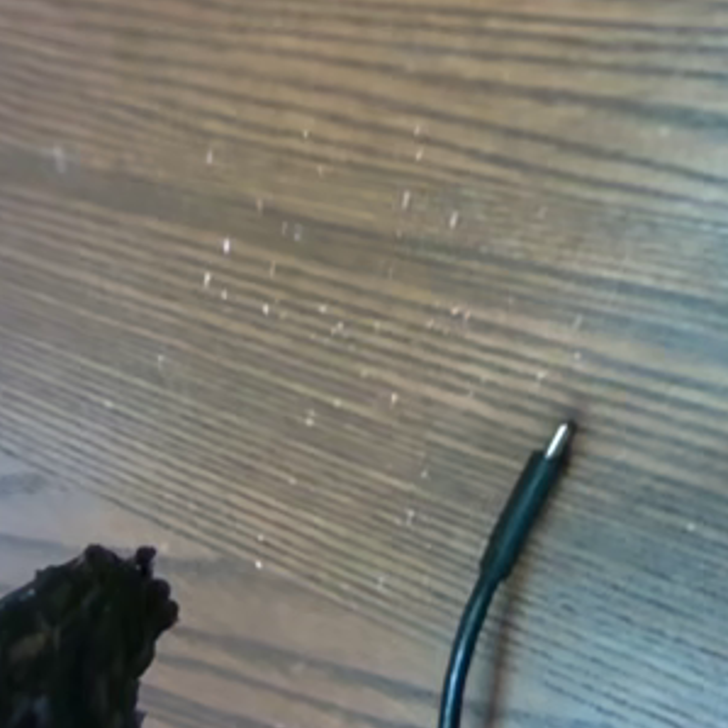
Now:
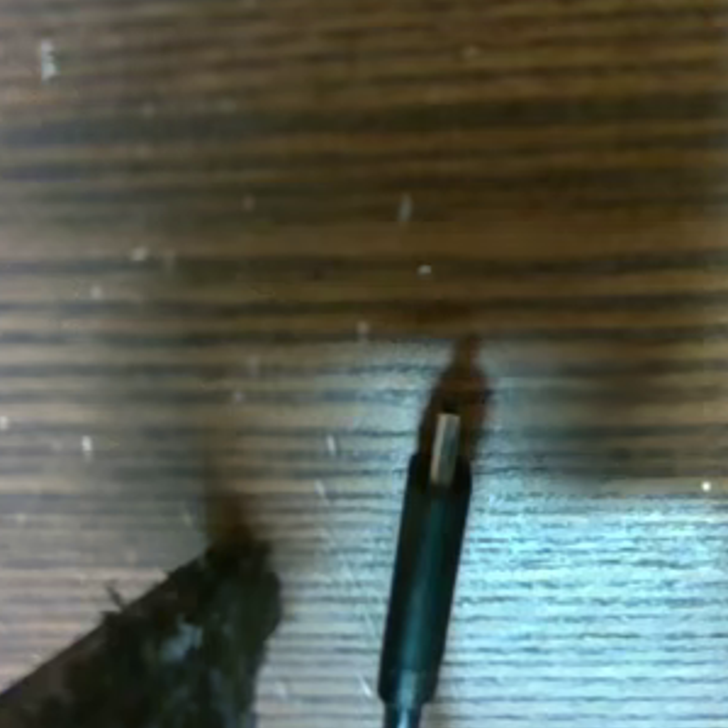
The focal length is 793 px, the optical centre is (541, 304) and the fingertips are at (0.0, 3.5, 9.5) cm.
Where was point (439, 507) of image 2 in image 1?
[546, 466]
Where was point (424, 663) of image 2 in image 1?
[508, 558]
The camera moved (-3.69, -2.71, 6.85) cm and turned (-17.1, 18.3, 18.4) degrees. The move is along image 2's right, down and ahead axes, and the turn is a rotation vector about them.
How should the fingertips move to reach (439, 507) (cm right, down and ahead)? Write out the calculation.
In image 1: (546, 466)
Lens distortion: small
Corrected for the turn = (546, 466) rotated by (17.1, -18.3, -18.4) degrees = (304, 263)
Disparity in y = 263 - 507 = -244 px
Pixels from centre = 263 - 304 = -41 px
Depth = (focal length * move down - pixels from centre * move ahead) / disparity = (793 * (-2.71) - (-41) * 6.85) / (-244) = (-2149.03 - (-280.85)) / (-244) = -1868.18 / (-244) = 7.7 cm
Right of the camera = (x - centre x) * depth / focal length = (439 - 541) * 7.7 / 793 = -1.0 cm
Down from the camera = (y - centre y) * depth / focal length = (507 - 304) * 7.7 / 793 = 2.0 cm
Offset = (right, down, depth) - fingertips = (-1.0, 2.0, 7.7) - (0.0, 3.5, 9.5) = (-1.0, -1.5, -1.8) cm
Between the fingers? no
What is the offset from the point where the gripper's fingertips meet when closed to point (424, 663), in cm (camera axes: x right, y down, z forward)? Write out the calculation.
In image 1: (508, 558)
Lens distortion: small
Corrected for the turn = (508, 558) rotated by (17.1, -18.3, -18.4) degrees = (300, 360)
Disparity in y = 360 - 663 = -303 px
Pixels from centre = 360 - 304 = 56 px
Depth = (focal length * move down - pixels from centre * move ahead) / disparity = (793 * (-2.71) - 56 * 6.85) / (-303) = (-2149.03 - 383.6) / (-303) = -2532.63 / (-303) = 8.4 cm
Right of the camera = (x - centre x) * depth / focal length = (424 - 541) * 8.4 / 793 = -1.2 cm
Down from the camera = (y - centre y) * depth / focal length = (663 - 304) * 8.4 / 793 = 3.8 cm
Offset = (right, down, depth) - fingertips = (-1.2, 3.8, 8.4) - (0.0, 3.5, 9.5) = (-1.2, 0.3, -1.1) cm
Between the fingers? yes
